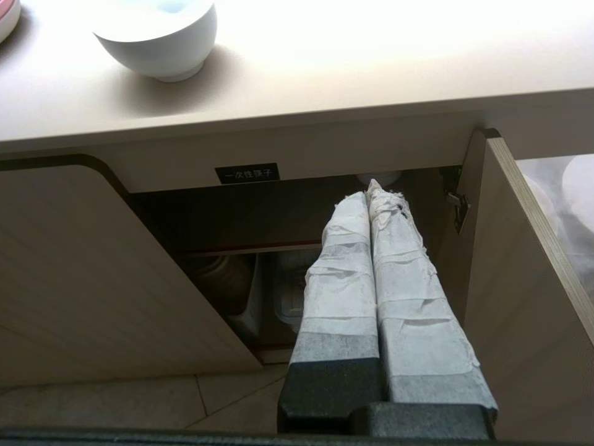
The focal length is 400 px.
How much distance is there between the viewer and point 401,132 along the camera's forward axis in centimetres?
36.7

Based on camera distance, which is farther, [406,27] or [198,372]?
[198,372]

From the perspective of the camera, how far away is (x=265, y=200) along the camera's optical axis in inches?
31.26

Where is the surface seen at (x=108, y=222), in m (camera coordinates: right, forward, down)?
(-0.215, 0.478, 0.000)

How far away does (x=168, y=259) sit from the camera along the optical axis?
1.807 feet

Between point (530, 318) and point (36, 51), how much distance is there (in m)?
0.558

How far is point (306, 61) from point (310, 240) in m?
0.399

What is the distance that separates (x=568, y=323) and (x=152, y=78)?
16.50 inches

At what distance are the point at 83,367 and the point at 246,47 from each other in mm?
921

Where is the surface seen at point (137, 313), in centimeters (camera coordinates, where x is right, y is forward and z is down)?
(-27.8, 72.4, 15.9)

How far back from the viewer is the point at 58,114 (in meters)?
0.384

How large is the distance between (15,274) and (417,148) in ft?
1.867

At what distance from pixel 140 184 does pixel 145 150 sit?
0.194 ft

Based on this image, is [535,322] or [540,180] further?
[540,180]

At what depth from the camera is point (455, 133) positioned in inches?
14.41

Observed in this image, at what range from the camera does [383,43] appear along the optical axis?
389mm

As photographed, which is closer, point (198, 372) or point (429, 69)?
point (429, 69)

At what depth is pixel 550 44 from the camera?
36.0 centimetres

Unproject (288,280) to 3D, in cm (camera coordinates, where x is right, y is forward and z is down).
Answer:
(-1.6, 91.0, 13.1)

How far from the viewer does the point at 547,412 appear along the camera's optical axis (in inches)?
12.57

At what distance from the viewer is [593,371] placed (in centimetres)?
24.8

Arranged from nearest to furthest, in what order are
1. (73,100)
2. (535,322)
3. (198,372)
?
1. (535,322)
2. (73,100)
3. (198,372)

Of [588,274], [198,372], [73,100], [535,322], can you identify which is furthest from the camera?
[198,372]
